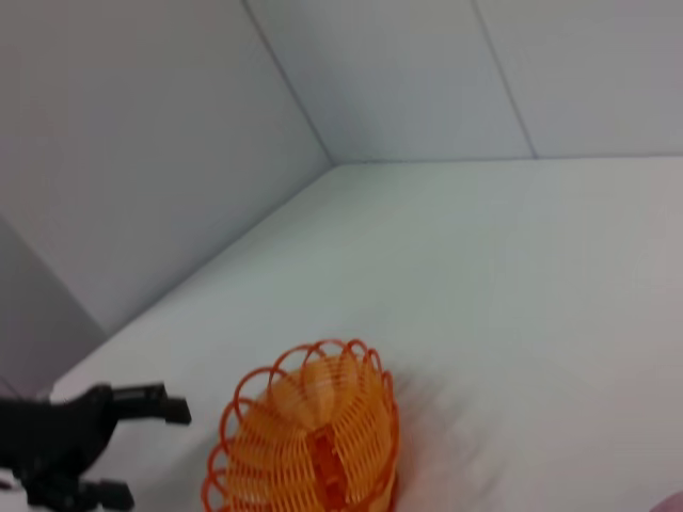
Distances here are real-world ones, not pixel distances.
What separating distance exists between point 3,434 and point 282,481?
0.180 meters

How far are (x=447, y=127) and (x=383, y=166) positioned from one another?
0.152m

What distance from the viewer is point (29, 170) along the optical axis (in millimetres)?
767

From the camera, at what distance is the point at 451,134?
70.0cm

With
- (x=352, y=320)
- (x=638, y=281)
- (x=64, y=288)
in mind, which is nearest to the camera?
(x=638, y=281)

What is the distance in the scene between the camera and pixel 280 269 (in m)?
0.720

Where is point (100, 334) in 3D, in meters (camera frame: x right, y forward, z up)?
(-0.324, 0.851, -0.101)

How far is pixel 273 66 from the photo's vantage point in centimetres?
88.8

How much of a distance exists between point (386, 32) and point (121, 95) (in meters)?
0.345

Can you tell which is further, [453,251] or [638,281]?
[453,251]

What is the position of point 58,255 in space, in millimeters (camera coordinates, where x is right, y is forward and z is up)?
(-355, 798, 3)

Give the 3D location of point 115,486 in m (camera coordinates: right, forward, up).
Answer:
(-0.145, 0.406, -0.143)

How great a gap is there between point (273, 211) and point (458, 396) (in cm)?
56.8

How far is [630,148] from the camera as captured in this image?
1.743 feet

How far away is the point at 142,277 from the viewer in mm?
849

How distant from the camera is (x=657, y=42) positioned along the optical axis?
0.456m

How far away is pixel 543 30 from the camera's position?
52.3cm

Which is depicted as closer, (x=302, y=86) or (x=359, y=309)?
(x=359, y=309)

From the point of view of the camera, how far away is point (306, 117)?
0.922 m

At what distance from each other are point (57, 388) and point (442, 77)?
1.841 ft

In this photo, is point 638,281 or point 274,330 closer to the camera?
point 638,281

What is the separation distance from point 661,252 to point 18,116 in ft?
2.258

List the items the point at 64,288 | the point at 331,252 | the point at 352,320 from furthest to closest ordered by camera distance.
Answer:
the point at 64,288 → the point at 331,252 → the point at 352,320
